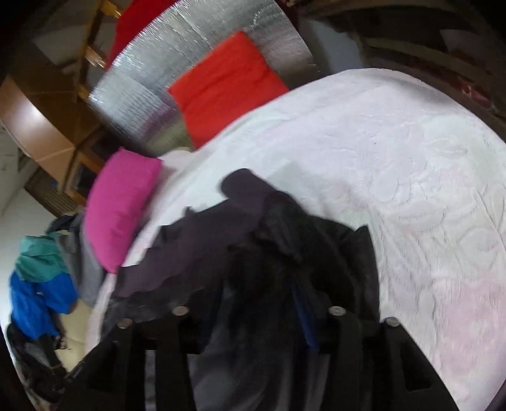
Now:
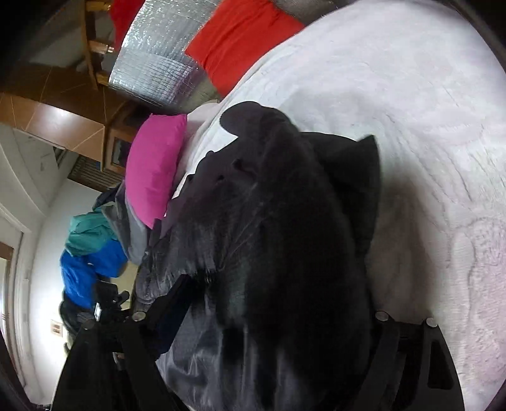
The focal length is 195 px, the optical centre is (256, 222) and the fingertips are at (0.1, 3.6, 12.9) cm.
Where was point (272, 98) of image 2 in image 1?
[258, 165]
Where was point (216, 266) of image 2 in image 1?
[236, 317]
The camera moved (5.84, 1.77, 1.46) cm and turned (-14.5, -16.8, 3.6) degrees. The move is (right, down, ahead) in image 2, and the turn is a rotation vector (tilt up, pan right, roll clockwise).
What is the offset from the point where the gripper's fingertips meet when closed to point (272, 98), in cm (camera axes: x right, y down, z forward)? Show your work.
In image 1: (258, 165)
Lens distortion: large, but it mostly cancels out here
Corrected for the turn = (258, 165) rotated by (14.5, 16.8, -3.6) degrees = (315, 99)
Disparity in x = 315 - 272 = 43 px
Pixels from centre = 315 - 256 = 59 px
Depth = (focal length · move right - pixels from centre · move ahead) / disparity = (195 · 5.84 - 59 · 1.46) / 43 = (1138.8 - 86.14) / 43 = 1052.66 / 43 = 24.5 cm
Right of the camera ≈ 2.3 cm
Down from the camera ≈ -18.4 cm
Offset = (right, down, depth) - fingertips = (2.3, -18.4, 24.5) - (0.1, 3.6, 12.9) = (2.2, -22.0, 11.6) cm
Is that point where the fingertips would close? no
